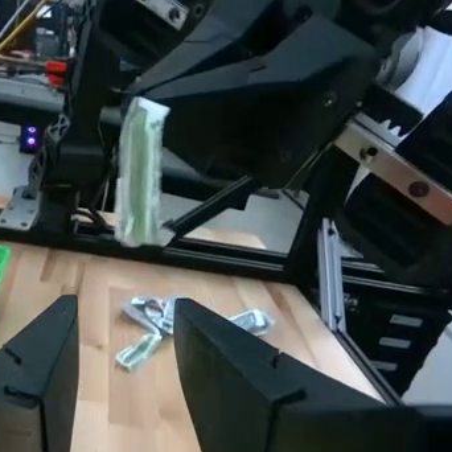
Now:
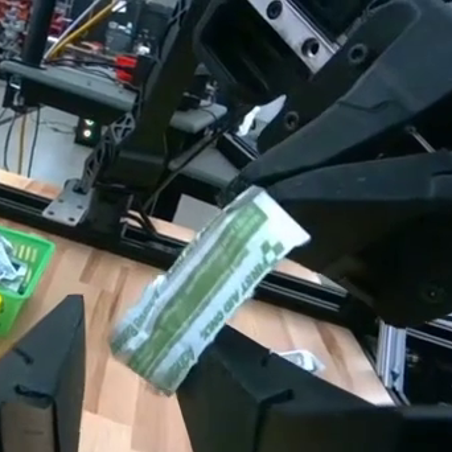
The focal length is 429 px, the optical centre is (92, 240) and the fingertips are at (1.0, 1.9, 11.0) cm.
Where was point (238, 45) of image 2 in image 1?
[129, 26]
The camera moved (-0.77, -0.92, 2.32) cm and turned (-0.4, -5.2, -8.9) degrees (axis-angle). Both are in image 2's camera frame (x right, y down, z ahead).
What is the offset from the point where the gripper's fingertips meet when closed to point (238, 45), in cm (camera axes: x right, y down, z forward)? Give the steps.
Match in image 1: (129, 26)
Lens distortion: small
Corrected for the turn = (129, 26) rotated by (0.4, 5.2, 8.9) degrees = (202, 30)
Shift in x = 202 - 238 = -36 px
Pixels from centre = 202 - 92 = 110 px
Depth = (focal length × move right - pixels from centre × move ahead) / shift = (429 × (-0.77) - 110 × 2.32) / (-36) = (-330.33 - 255.2) / (-36) = -585.53 / (-36) = 16.3 cm
Right of the camera = (x - centre x) × depth / focal length = (238 - 92) × 16.3 / 429 = 5.5 cm
Down from the camera = (y - centre y) × depth / focal length = (45 - 240) × 16.3 / 429 = -7.4 cm
Offset = (right, down, depth) - fingertips = (5.5, -7.4, 16.3) - (1.0, 1.9, 11.0) = (4.5, -9.3, 5.3) cm
Between the fingers? no
